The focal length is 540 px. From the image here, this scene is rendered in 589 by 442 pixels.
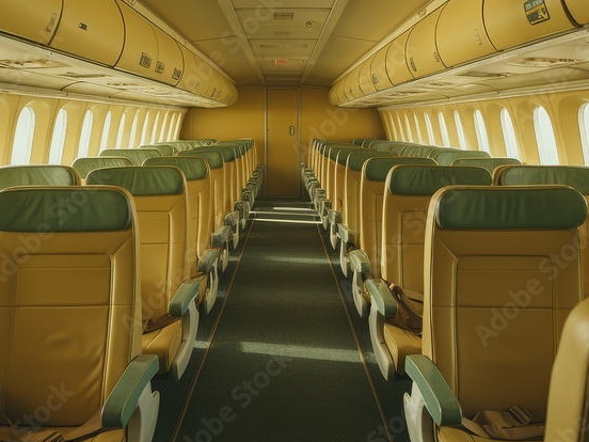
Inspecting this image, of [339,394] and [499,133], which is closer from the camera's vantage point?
[339,394]

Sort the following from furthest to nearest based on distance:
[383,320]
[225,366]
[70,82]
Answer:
[70,82], [225,366], [383,320]

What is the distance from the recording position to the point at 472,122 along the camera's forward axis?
1063 centimetres

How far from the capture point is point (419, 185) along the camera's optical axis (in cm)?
402

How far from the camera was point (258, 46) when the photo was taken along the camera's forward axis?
950 cm

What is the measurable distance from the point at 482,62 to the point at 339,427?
10.6ft

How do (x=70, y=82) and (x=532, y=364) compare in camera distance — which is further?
(x=70, y=82)

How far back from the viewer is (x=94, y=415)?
2386 mm

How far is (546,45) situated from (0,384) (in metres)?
3.74

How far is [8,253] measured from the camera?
2544mm

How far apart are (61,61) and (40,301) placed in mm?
2392

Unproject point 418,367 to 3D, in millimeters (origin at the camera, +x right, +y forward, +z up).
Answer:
(504, 2215, -597)

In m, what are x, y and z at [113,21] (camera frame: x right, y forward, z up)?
(-1.57, 4.59, 1.72)

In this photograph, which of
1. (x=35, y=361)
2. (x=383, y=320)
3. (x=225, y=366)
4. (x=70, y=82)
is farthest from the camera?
(x=70, y=82)

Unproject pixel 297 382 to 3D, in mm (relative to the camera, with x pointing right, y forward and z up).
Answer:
(18, 4341, -1297)

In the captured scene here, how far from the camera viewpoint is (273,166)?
18354mm

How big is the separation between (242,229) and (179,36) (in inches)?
163

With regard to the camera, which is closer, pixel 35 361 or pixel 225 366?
pixel 35 361

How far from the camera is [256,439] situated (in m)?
3.51

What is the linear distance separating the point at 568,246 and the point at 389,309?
1140mm

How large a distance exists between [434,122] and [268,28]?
22.1 ft

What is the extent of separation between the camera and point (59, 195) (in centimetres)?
258

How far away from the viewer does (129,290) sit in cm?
256
